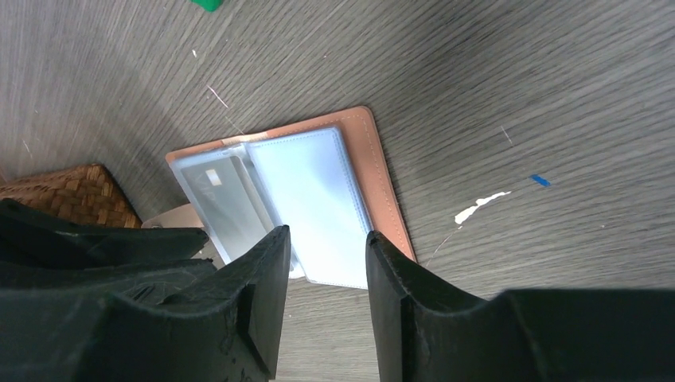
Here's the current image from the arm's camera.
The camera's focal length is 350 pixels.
the spot at <343, 189> camera range - 0.174 meters
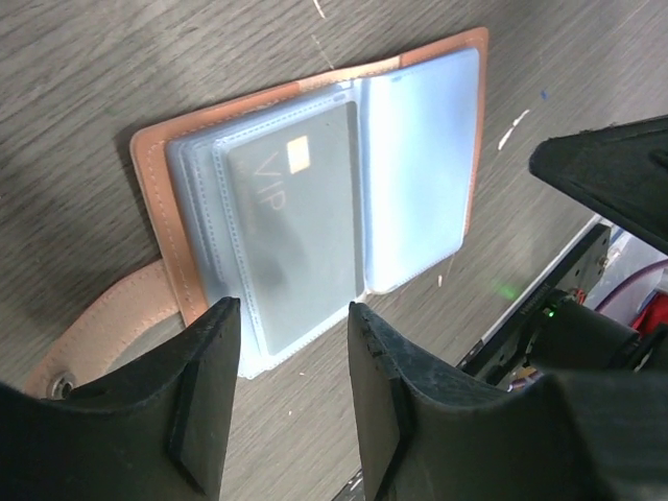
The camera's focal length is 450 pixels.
the spot at <299, 412> camera range - 0.224 meters
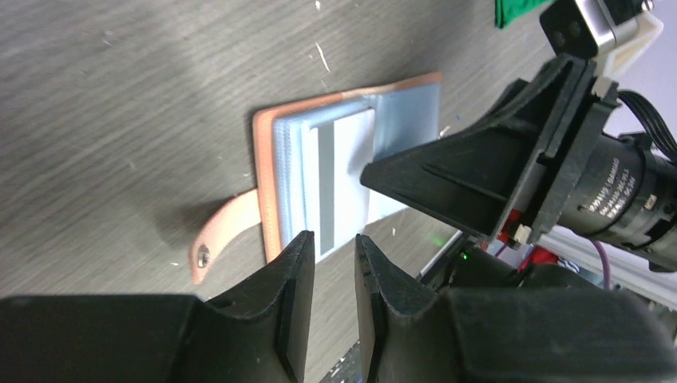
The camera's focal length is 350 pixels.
the spot at <259, 120> camera range - 0.166 meters
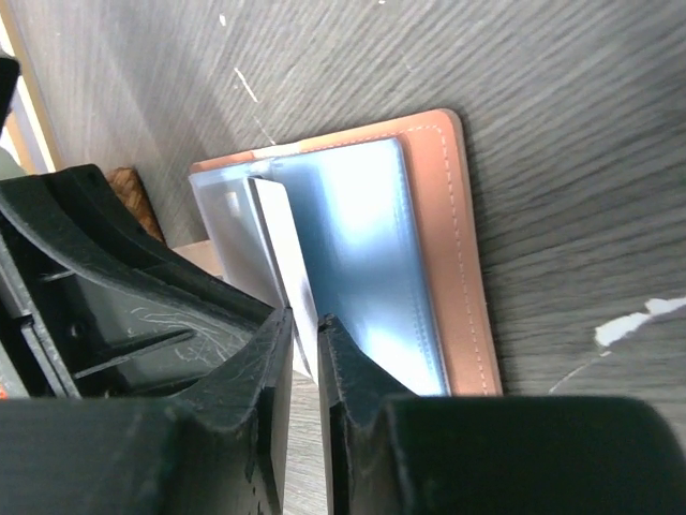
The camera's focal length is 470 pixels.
the spot at <379, 339> camera range - 0.149 meters
